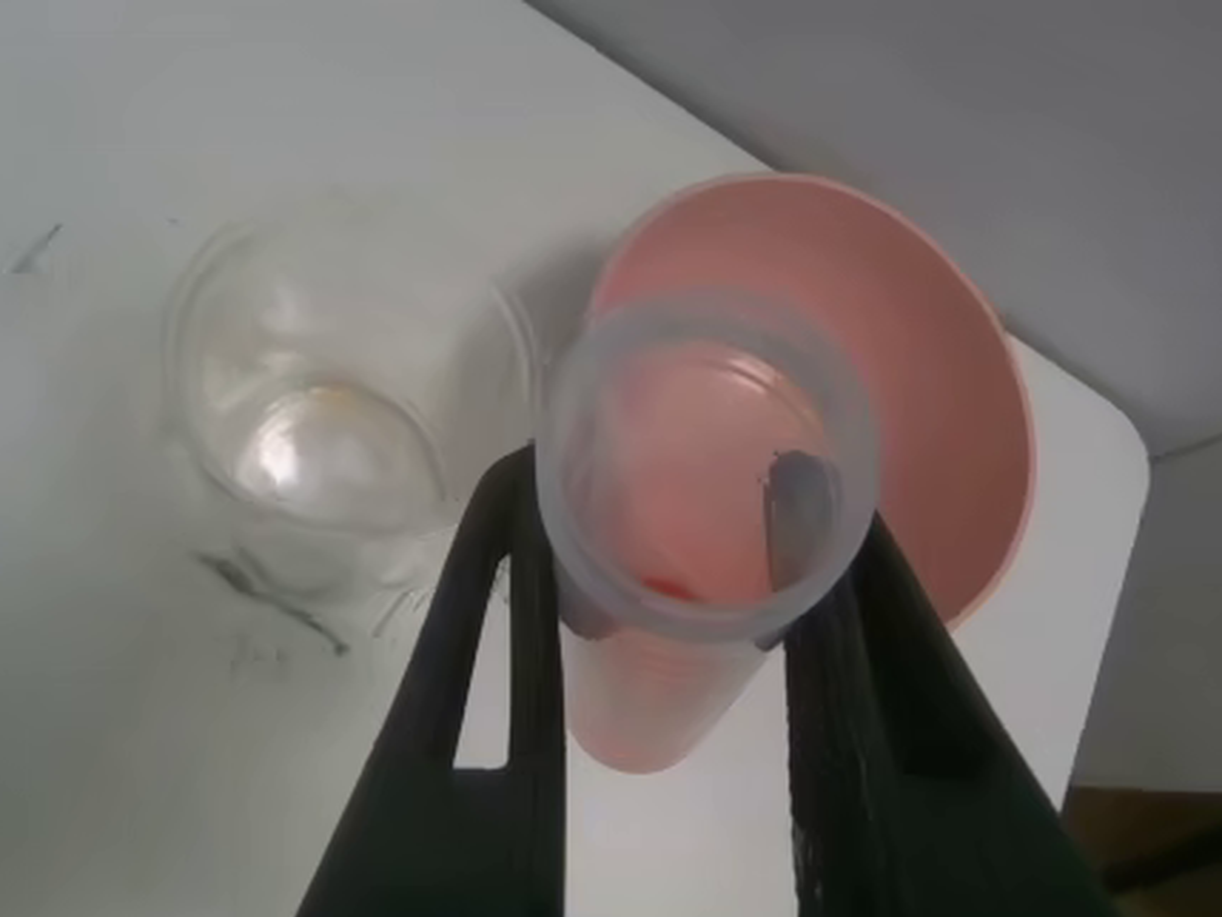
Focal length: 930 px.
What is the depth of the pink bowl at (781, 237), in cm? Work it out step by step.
True span ≈ 14.4 cm
Edge pixels: (672, 201), (1026, 506)
Span in pixels = √((1026 − 672)² + (506 − 201)²) = 467 px
Depth = focal length × true span ÷ span in pixels = 930 × 14.4 ÷ 467 = 28.7 cm
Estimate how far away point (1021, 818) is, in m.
0.08
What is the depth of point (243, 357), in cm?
29.7
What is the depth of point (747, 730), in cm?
32.0
